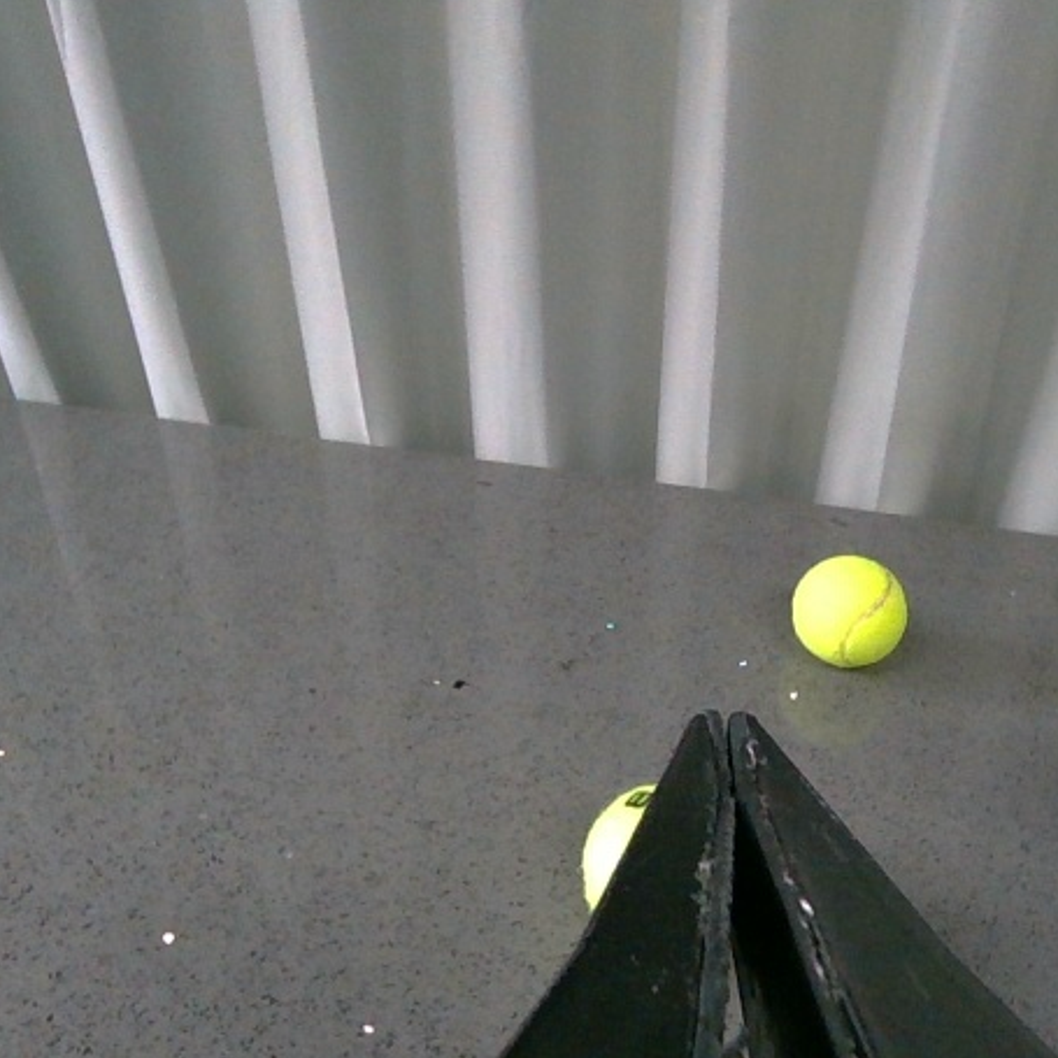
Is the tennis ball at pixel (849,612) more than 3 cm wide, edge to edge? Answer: yep
